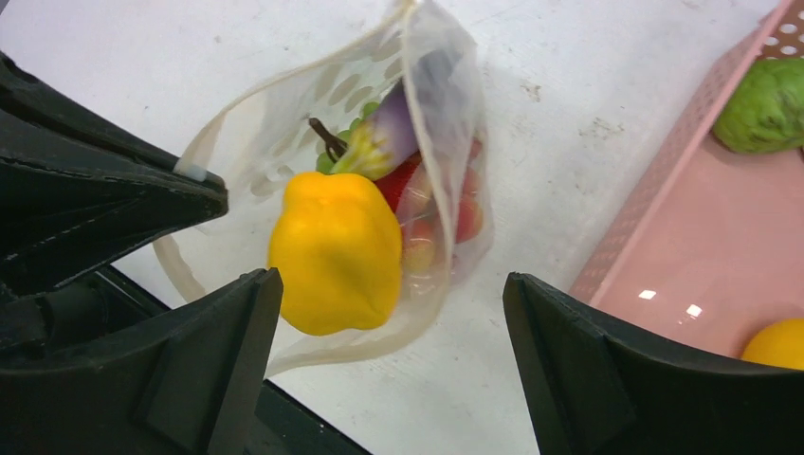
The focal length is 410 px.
Express the location of the yellow pepper relative to the camera as a 3D vector in cm, with the axes being x right, y down, z forward.
-2.7, 0.4, 17.5

Using a camera-centered coordinate system with x right, y down, z forward, where is the lemon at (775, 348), in cm?
27.4, 8.8, 29.6

